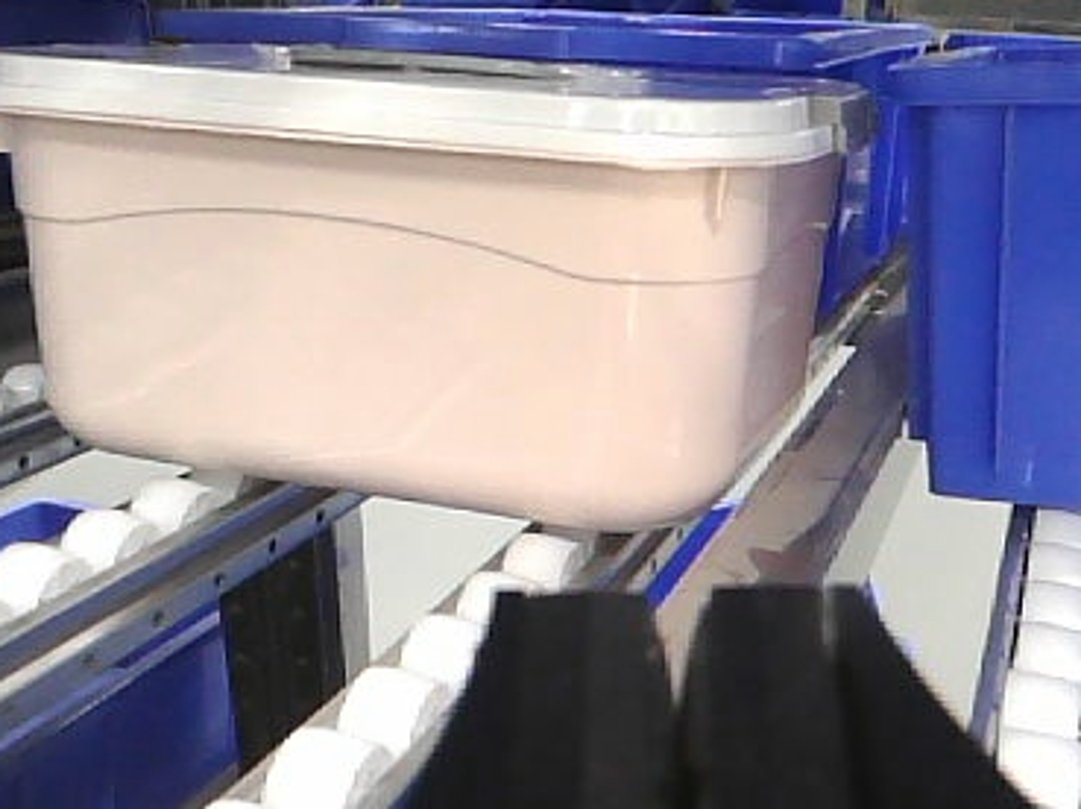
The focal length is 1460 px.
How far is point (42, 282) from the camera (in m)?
0.544
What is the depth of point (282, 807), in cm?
35.8
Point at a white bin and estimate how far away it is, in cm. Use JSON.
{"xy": [519, 294], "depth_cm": 47.4}
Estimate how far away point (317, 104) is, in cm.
46.3
